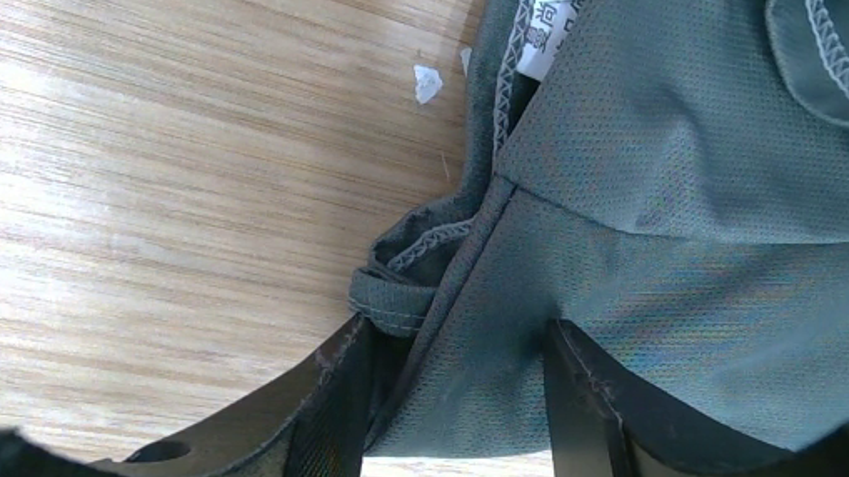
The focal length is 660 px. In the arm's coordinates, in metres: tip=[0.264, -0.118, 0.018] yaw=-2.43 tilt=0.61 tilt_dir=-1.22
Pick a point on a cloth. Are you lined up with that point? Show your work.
Cloth: at (748, 182)
Spot straight below the gripper: (462, 333)
Gap right in the image ≈ 0.066 m
Gap up in the image ≈ 0.033 m
Image right, in the arm's axes = (cos(yaw), sin(yaw)) = (cos(-2.43), sin(-2.43)) = (-0.757, -0.653)
Image up, in the arm's axes = (-sin(yaw), cos(yaw)) = (0.653, -0.757)
Move = gap right × image right + gap up × image up = 0.066 × (-0.757, -0.653) + 0.033 × (0.653, -0.757) = (-0.028, -0.068) m
Target = tip + move = (0.264, -0.118) + (-0.028, -0.068) = (0.236, -0.186) m
Length of the move = √((-0.028)² + (-0.068)²) = 0.074 m
Lined up (within 0.02 m)? 0.074 ≥ 0.02, so no
